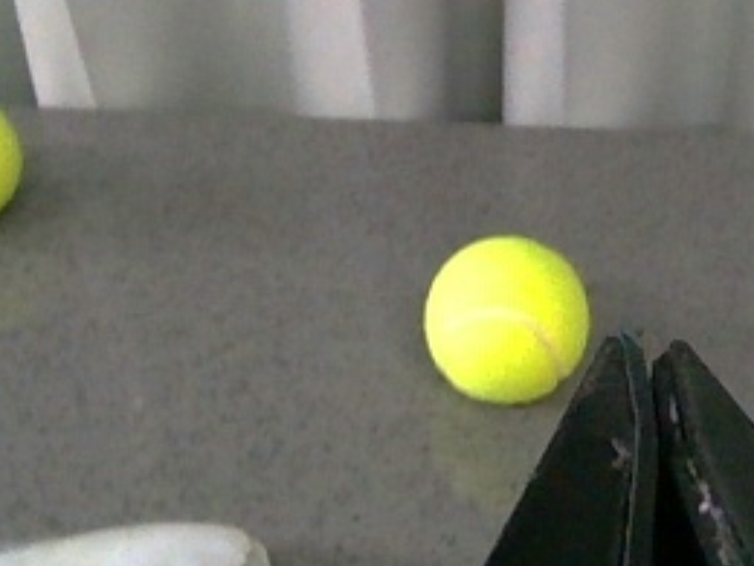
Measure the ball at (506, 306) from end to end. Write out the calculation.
True size ≈ 6.7 cm
Edges: (506, 236), (506, 402)
Size in the image = 402 - 236 = 166 px
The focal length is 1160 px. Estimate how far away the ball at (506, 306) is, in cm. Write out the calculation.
Distance from the camera = focal length · true size / size in the image = 1160 · 6.7 / 166 = 46.8 cm
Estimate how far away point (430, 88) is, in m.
0.69
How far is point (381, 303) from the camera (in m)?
0.54
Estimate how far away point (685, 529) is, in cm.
7.8
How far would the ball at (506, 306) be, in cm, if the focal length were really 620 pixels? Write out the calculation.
Distance from the camera = focal length · true size / size in the image = 620 · 6.7 / 166 = 25.0 cm
